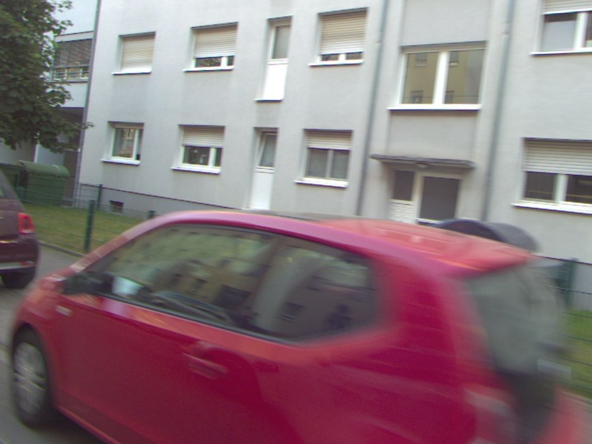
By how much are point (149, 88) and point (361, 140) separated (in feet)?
26.7

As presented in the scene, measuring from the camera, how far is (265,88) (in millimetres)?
13551

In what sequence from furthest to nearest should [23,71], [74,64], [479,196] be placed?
1. [74,64]
2. [23,71]
3. [479,196]

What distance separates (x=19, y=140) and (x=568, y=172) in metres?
12.8

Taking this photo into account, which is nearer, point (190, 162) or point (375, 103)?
point (375, 103)

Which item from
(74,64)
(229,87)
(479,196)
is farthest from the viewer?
(74,64)

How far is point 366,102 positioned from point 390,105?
2.11ft

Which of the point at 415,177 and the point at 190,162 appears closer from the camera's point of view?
the point at 415,177

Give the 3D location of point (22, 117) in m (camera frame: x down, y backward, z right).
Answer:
(-2.49, -13.13, -6.64)

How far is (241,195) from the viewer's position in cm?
1358

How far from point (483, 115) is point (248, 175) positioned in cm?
644

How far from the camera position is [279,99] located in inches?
523

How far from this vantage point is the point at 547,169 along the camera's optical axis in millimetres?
8993

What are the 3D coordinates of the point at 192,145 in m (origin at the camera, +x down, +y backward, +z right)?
(-2.20, -15.22, -3.03)

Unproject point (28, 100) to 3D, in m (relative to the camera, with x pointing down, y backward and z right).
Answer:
(-2.75, -12.44, -6.17)

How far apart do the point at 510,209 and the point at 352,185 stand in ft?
12.0

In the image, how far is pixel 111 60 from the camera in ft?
57.7

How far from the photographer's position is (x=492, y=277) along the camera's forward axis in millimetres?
1916

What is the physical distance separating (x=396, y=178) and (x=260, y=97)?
4.64 m

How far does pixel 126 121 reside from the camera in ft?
55.4

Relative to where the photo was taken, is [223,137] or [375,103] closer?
[375,103]

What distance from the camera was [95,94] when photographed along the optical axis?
59.2 feet

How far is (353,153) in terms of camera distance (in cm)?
1145
